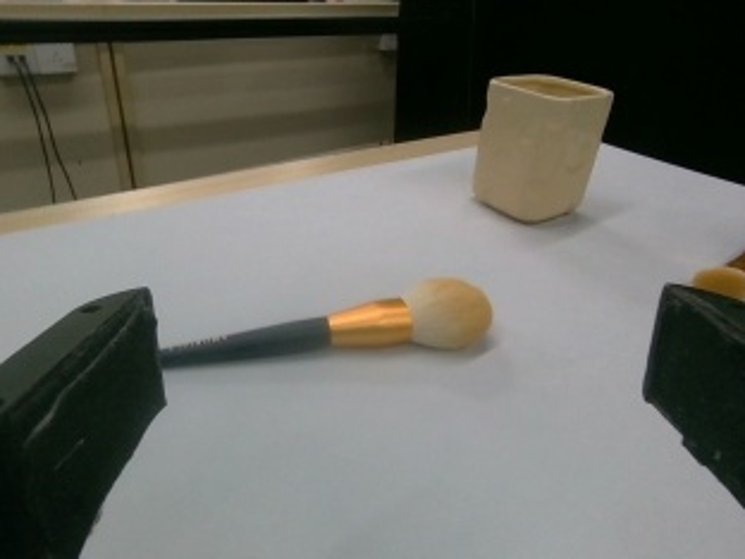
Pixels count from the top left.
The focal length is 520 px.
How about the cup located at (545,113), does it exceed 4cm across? Yep
